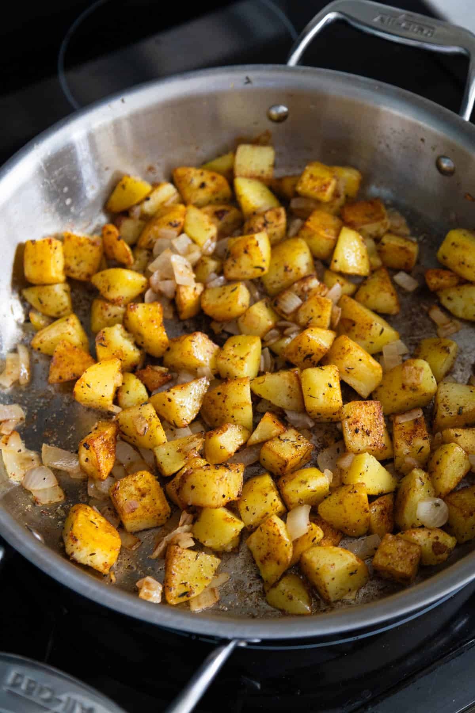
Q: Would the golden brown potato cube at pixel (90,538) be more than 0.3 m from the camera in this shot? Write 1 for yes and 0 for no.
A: 1
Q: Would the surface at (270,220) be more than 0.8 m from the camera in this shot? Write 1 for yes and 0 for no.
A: 0
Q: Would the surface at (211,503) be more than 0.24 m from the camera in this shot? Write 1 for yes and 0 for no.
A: 1
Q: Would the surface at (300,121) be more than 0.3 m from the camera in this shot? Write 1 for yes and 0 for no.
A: 1
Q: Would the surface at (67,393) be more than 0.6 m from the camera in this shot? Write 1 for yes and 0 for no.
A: 0
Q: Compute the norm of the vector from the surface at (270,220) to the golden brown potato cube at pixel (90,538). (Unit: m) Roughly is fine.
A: 0.18 m
